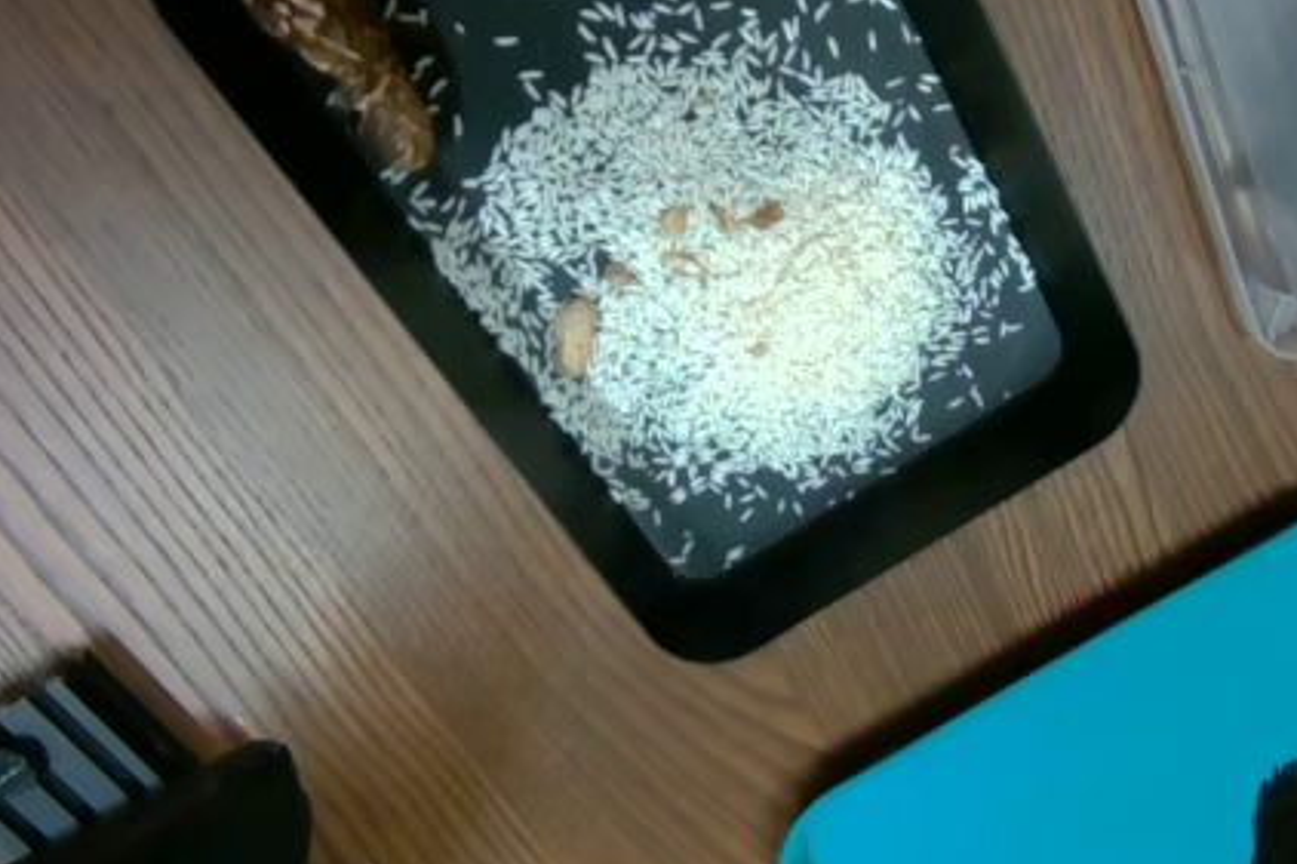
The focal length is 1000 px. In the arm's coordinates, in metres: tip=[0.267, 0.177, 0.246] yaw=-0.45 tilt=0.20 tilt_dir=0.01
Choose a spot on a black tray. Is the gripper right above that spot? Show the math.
Black tray: at (711, 616)
Where the gripper would land: (650, 278)
Offset right in the image ≈ 0.016 m
Offset up in the image ≈ -0.123 m
Image right, in the arm's axes = (cos(yaw), sin(yaw)) = (cos(-0.45), sin(-0.45)) = (0.900, -0.435)
Image up, in the arm's axes = (-sin(yaw), cos(yaw)) = (0.435, 0.900)
Move = offset right × image right + offset up × image up = 0.016 × (0.900, -0.435) + (-0.123) × (0.435, 0.900) = (-0.039, -0.118) m
Target = tip + move = (0.267, 0.177) + (-0.039, -0.118) = (0.228, 0.059) m
Length of the move = √((-0.039)² + (-0.118)²) = 0.124 m
Lined up (within 0.02 m)? 0.124 ≥ 0.02, so no
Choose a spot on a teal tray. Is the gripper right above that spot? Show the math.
Teal tray: at (1018, 862)
Where the gripper would land: (650, 278)
Offset right in the image ≈ 0.156 m
Offset up in the image ≈ -0.271 m
Image right, in the arm's axes = (cos(yaw), sin(yaw)) = (cos(-0.45), sin(-0.45)) = (0.900, -0.435)
Image up, in the arm's axes = (-sin(yaw), cos(yaw)) = (0.435, 0.900)
Move = offset right × image right + offset up × image up = 0.156 × (0.900, -0.435) + (-0.271) × (0.435, 0.900) = (0.023, -0.312) m
Target = tip + move = (0.267, 0.177) + (0.023, -0.312) = (0.290, -0.135) m
Length of the move = √(0.023² + (-0.312)²) = 0.313 m
Lined up (within 0.02 m)? 0.313 ≥ 0.02, so no
